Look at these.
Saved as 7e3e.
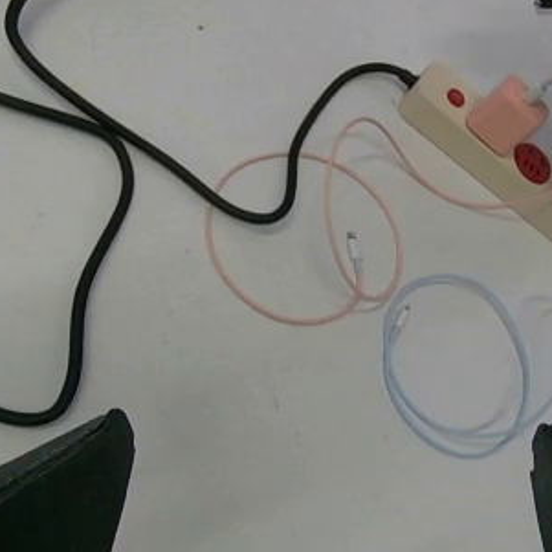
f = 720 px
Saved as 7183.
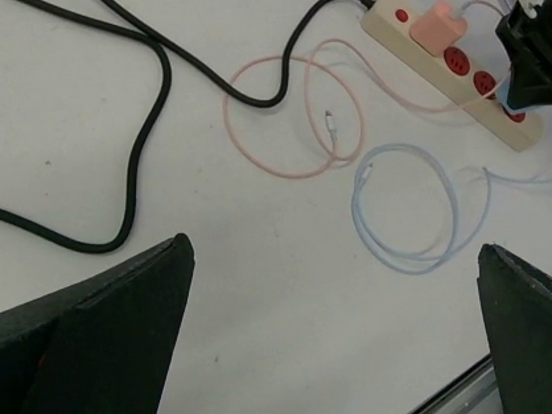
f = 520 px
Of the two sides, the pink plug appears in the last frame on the right.
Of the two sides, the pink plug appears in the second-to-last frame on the right.
